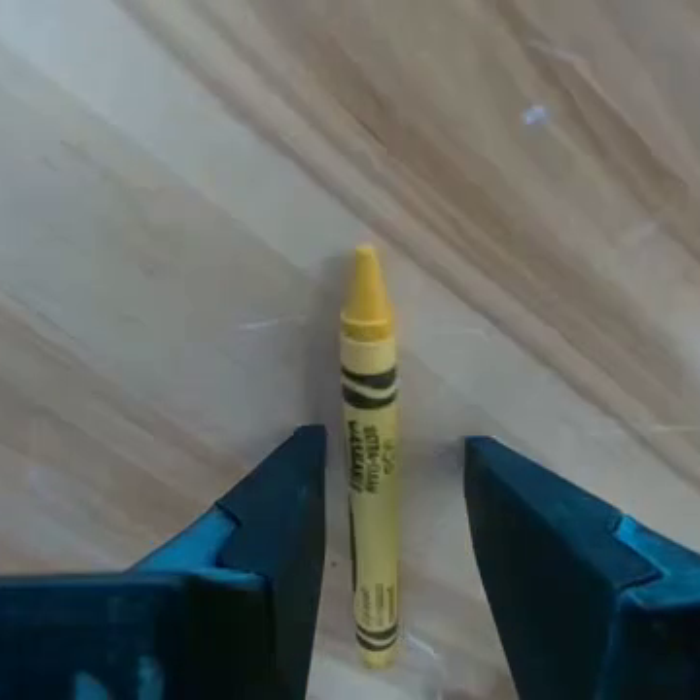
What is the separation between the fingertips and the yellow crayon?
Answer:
about 1 cm
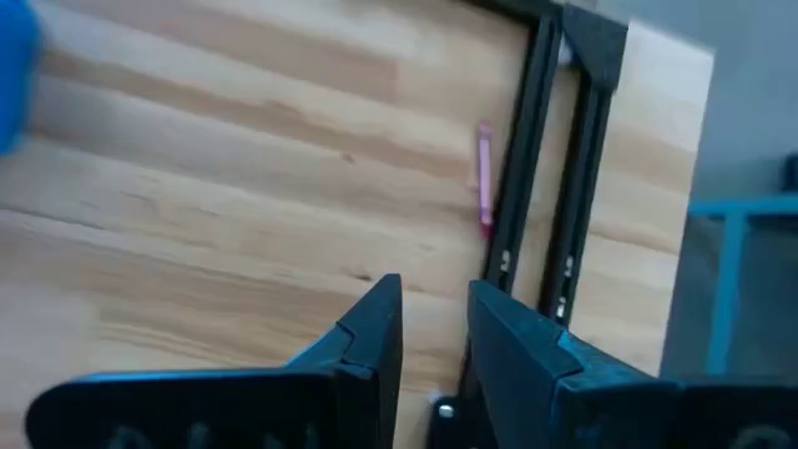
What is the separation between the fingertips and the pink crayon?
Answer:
about 22 cm
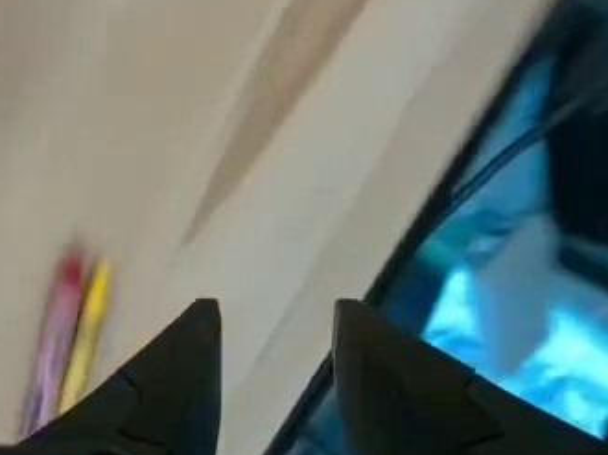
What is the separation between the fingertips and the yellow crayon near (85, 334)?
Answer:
about 10 cm
